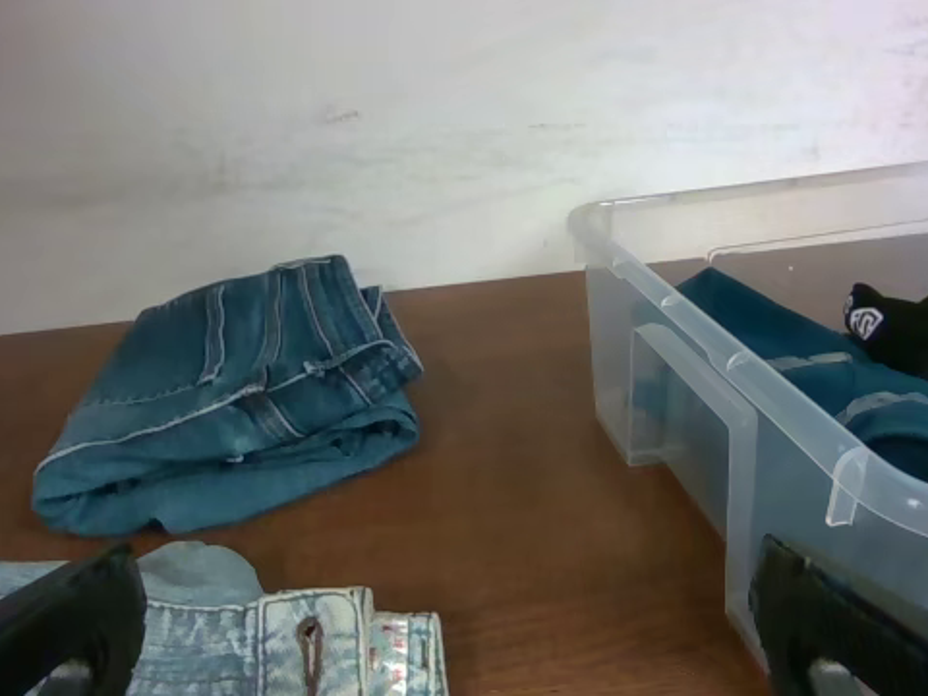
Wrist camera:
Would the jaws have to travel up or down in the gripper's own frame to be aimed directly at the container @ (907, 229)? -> down
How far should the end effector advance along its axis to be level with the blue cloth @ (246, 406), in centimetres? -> 24.7 cm
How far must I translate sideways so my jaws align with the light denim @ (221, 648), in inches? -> left: 3.5 in
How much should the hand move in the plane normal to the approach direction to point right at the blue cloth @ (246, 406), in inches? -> left: 4.8 in, down: 4.8 in
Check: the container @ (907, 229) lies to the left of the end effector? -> no
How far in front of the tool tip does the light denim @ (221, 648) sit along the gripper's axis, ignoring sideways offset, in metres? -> 0.096 m
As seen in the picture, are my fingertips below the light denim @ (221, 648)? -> no
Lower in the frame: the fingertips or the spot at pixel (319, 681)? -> the spot at pixel (319, 681)
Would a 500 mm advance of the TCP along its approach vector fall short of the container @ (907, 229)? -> no
